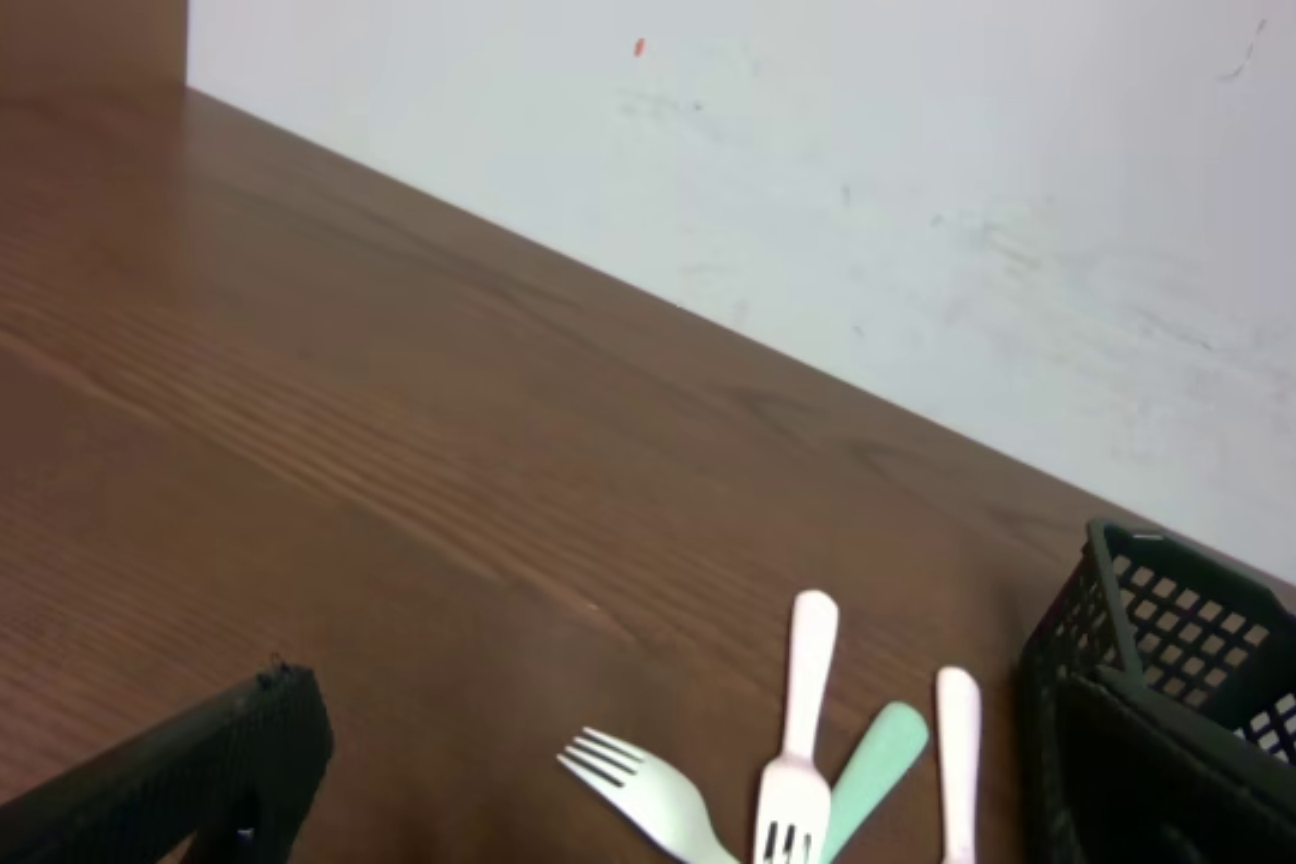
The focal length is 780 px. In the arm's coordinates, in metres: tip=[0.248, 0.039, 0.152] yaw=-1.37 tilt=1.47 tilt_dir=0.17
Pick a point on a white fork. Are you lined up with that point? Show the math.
White fork: at (798, 793)
Spot straight below the gripper: below the picture
Gap right in the picture ≈ 0.114 m
Gap up in the picture ≈ 0.118 m
Picture right, in the arm's axes = (cos(yaw), sin(yaw)) = (cos(-1.37), sin(-1.37)) = (0.199, -0.980)
Picture up, in the arm's axes = (-sin(yaw), cos(yaw)) = (0.980, 0.199)
Move = gap right × picture right + gap up × picture up = 0.114 × (0.199, -0.980) + 0.118 × (0.980, 0.199) = (0.138, -0.088) m
Goal = tip + move = (0.248, 0.039) + (0.138, -0.088) = (0.386, -0.049) m
Distance to move = √(0.138² + (-0.088)²) = 0.164 m
Lined up (within 0.02 m)? 0.164 ≥ 0.02, so no
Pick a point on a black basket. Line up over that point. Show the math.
Black basket: at (1160, 615)
Spot straight below the gripper: below the picture
Gap right in the picture ≈ 0.289 m
Gap up in the picture ≈ 0.212 m
Picture right, in the arm's axes = (cos(yaw), sin(yaw)) = (cos(-1.37), sin(-1.37)) = (0.199, -0.980)
Picture up, in the arm's axes = (-sin(yaw), cos(yaw)) = (0.980, 0.199)
Move = gap right × picture right + gap up × picture up = 0.289 × (0.199, -0.980) + 0.212 × (0.980, 0.199) = (0.265, -0.241) m
Goal = tip + move = (0.248, 0.039) + (0.265, -0.241) = (0.513, -0.202) m
Distance to move = √(0.265² + (-0.241)²) = 0.358 m
Lined up before the move (within 0.02 m)? 0.358 ≥ 0.02, so no
